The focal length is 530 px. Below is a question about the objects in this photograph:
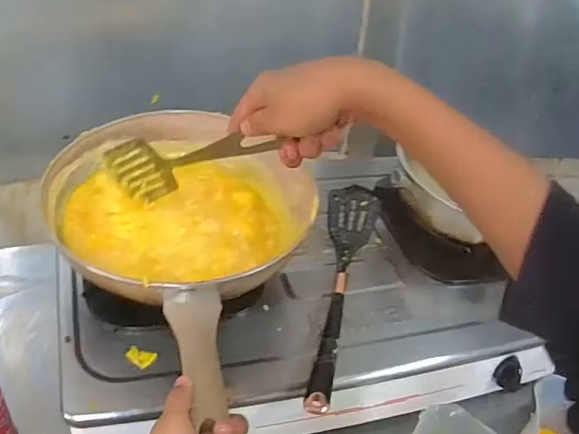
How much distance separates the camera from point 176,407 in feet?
1.15

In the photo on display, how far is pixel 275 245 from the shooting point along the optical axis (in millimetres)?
620

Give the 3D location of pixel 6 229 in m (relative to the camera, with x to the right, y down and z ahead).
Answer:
(-0.515, 0.013, 0.880)

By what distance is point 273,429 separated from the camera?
0.58m

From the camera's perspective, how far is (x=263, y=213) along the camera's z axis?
65.1cm

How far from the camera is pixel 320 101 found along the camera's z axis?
1.036ft

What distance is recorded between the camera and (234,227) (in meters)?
0.63

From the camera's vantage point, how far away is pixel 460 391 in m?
0.67

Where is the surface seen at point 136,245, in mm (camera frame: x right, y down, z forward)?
(-169, 31, 570)

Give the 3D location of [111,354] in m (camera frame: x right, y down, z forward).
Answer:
(-0.186, 0.145, 0.526)

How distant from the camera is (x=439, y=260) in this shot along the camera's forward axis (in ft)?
2.42

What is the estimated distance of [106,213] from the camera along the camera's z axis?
596 mm
